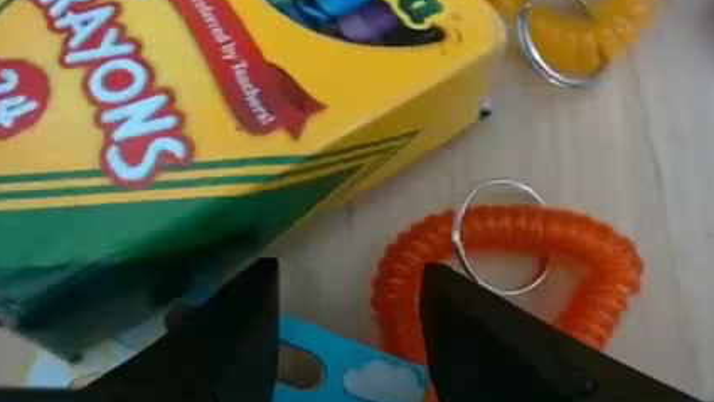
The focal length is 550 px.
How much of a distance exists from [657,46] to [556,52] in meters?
0.02

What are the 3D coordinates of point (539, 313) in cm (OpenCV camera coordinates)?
(3.5, 2.2, 11.2)

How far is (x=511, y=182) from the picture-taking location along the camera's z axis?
11.6cm

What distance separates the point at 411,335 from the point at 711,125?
0.240ft

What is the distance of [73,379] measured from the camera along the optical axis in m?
0.10

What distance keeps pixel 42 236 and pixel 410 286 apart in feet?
0.22

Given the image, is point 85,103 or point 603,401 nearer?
point 603,401

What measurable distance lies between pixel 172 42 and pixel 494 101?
68 millimetres

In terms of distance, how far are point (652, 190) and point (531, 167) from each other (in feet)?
0.07

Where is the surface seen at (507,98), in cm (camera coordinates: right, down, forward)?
(3.2, -2.2, 12.0)

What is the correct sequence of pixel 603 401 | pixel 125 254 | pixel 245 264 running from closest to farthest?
pixel 603 401, pixel 125 254, pixel 245 264

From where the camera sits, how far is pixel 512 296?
0.11m

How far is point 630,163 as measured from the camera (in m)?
0.11

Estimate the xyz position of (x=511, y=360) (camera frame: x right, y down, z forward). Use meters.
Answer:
(0.019, 0.020, 0.072)

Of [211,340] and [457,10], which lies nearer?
[211,340]

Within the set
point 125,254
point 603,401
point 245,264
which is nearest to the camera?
point 603,401

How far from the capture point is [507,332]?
78 millimetres

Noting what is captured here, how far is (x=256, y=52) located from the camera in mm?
93

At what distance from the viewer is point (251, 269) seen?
0.10 meters

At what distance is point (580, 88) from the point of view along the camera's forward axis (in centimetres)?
11.9

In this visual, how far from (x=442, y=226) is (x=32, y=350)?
0.09 m

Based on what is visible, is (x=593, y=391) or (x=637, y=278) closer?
(x=593, y=391)

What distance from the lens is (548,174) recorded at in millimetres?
116
